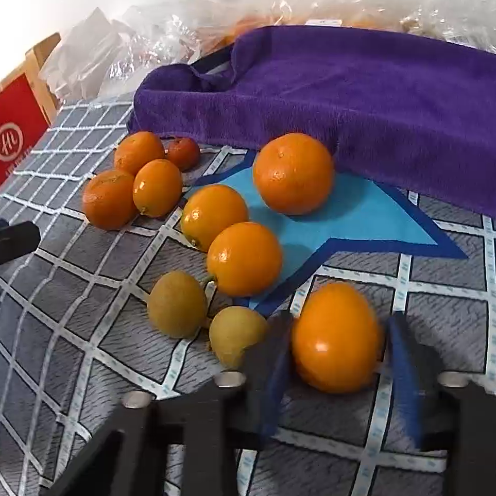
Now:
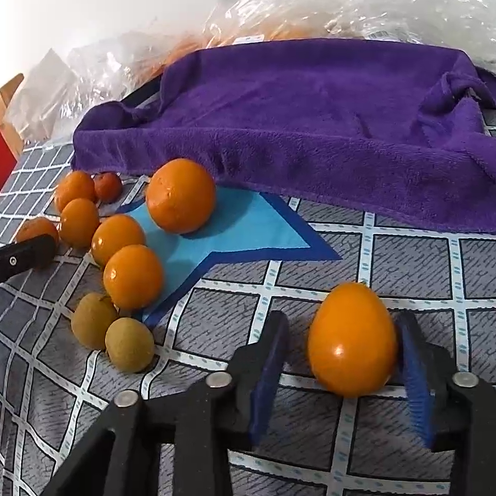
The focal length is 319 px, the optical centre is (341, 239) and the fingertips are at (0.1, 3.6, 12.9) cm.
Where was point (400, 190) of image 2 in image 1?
out of view
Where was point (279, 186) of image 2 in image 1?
[397, 178]
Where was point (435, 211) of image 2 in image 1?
out of view
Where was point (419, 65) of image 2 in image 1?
out of view
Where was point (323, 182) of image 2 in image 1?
[445, 180]
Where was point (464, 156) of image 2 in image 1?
out of view
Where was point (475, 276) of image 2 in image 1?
out of view
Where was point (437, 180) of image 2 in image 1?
out of view
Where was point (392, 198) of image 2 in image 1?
out of view
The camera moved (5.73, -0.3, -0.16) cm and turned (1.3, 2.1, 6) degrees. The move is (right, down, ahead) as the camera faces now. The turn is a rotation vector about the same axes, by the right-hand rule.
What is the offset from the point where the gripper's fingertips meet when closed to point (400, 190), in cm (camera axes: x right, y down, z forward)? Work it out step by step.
Match in image 1: out of view, so can't triangulate
Depth by eye ~ 15.2 cm
Right of the camera = (x - centre x) * depth / focal length = (400 - 341) * 15.2 / 319 = 2.8 cm
Down from the camera = (y - centre y) * depth / focal length = (190 - 239) * 15.2 / 319 = -2.3 cm
Offset = (right, down, depth) - fingertips = (2.8, -2.3, 15.2) - (0.1, 3.6, 12.9) = (2.7, -5.9, 2.3) cm
Between the fingers? no
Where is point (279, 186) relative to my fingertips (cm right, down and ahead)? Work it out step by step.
Match in image 1: (397, 178)
Lens distortion: small
Corrected for the turn = (397, 178) rotated by (-1.3, -2.1, -6) degrees = (379, 181)
Disparity in x = 379 - 279 = 100 px
Pixels from centre = 379 - 341 = 38 px
Depth = (focal length * move right - pixels from centre * move ahead) / disparity = (319 * 5.73 - 38 * (-0.16)) / 100 = (1827.87 - (-6.08)) / 100 = 1833.95 / 100 = 18.3 cm
Right of the camera = (x - centre x) * depth / focal length = (279 - 341) * 18.3 / 319 = -3.6 cm
Down from the camera = (y - centre y) * depth / focal length = (186 - 239) * 18.3 / 319 = -3.0 cm
Offset = (right, down, depth) - fingertips = (-3.6, -3.0, 18.3) - (0.1, 3.6, 12.9) = (-3.7, -6.6, 5.4) cm
Between the fingers? no
